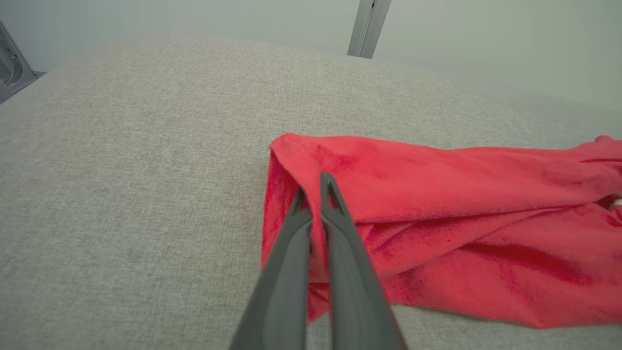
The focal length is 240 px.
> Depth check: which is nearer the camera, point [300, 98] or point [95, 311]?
point [95, 311]
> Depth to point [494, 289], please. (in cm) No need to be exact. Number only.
14
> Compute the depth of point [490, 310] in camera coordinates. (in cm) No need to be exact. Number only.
13
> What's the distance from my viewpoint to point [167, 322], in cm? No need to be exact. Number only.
11
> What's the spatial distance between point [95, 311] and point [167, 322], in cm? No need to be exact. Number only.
3
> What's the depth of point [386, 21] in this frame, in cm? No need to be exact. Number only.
59
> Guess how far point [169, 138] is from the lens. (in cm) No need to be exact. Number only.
18
